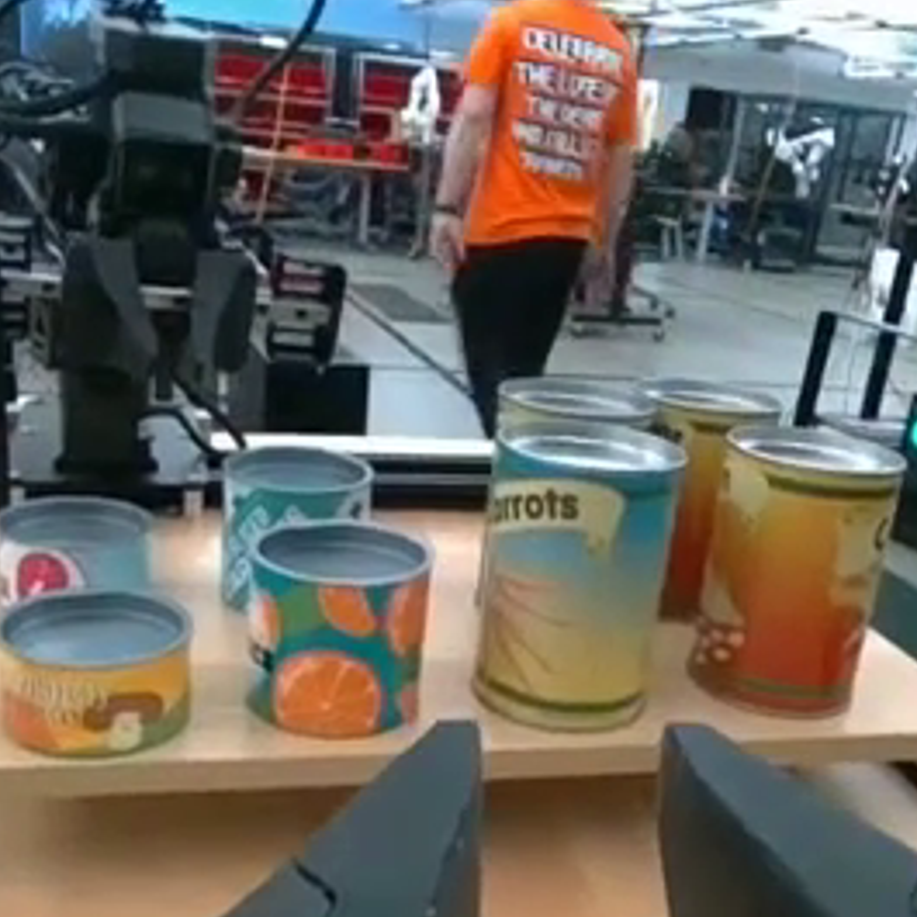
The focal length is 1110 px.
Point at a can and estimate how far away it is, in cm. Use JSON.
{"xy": [583, 496], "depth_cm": 37.7}
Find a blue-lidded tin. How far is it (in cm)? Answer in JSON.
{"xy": [292, 482], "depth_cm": 47.2}
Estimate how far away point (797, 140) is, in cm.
471.8
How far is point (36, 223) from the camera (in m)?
0.539
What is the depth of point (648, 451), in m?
0.398
